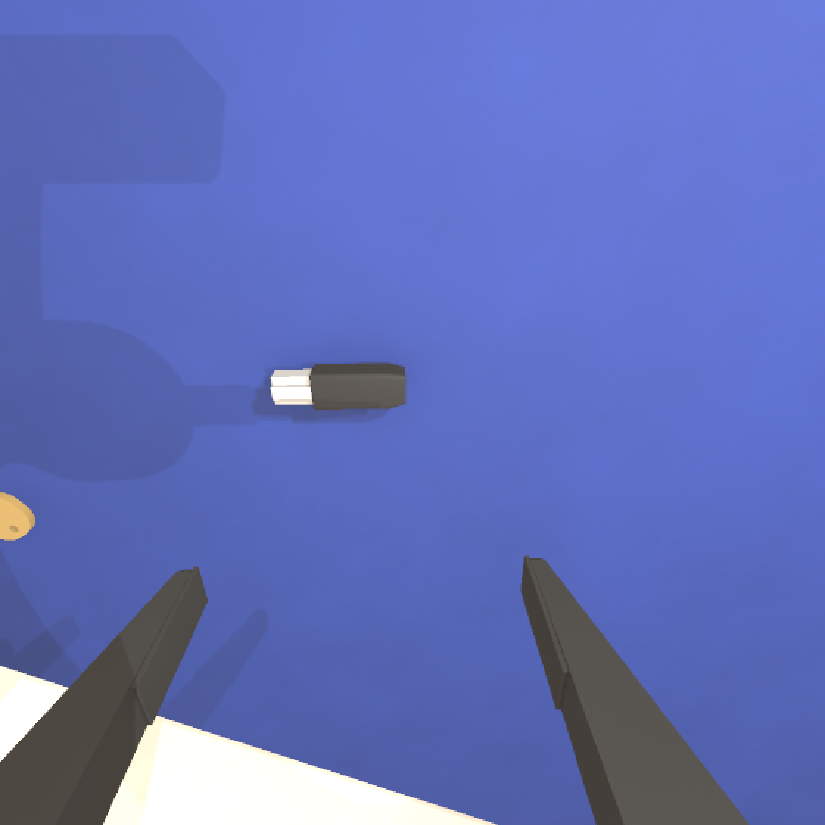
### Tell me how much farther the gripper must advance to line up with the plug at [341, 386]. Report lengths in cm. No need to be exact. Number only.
8

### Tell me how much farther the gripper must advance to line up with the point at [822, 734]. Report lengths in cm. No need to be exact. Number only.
10

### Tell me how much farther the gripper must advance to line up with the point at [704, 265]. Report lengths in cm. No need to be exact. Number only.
9

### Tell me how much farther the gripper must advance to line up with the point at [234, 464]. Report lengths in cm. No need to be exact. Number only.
10

